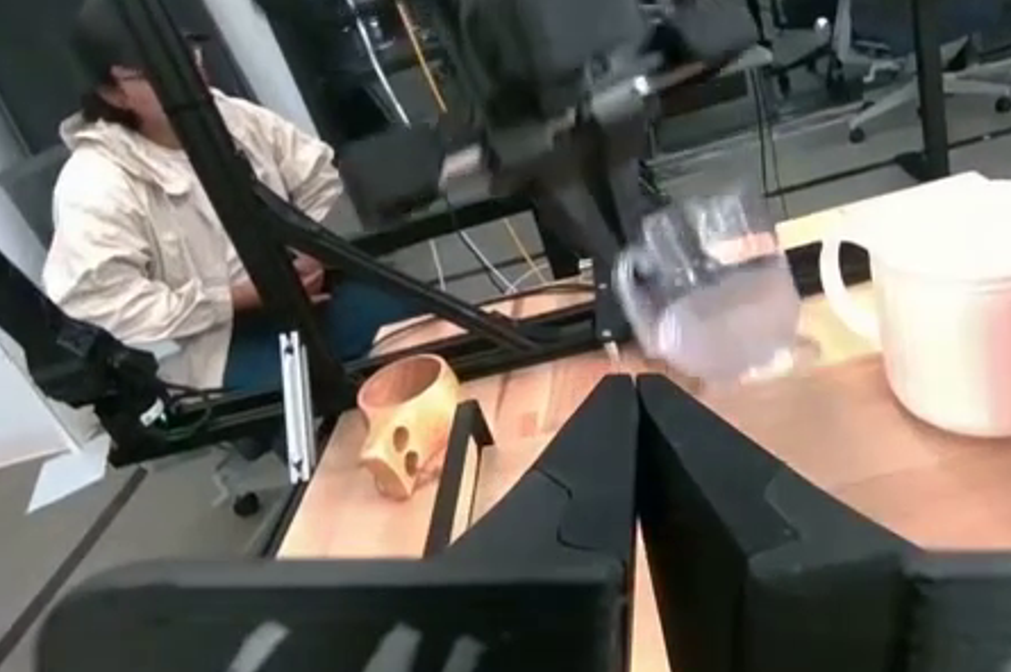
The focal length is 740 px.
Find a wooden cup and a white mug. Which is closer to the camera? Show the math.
Wooden cup: pixel (407, 400), depth ~ 67.2 cm
White mug: pixel (968, 244), depth ~ 30.1 cm
Comparison: 30.1 < 67.2
Answer: white mug
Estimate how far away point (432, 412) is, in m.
0.679
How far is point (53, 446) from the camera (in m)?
3.223
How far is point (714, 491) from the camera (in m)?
0.070
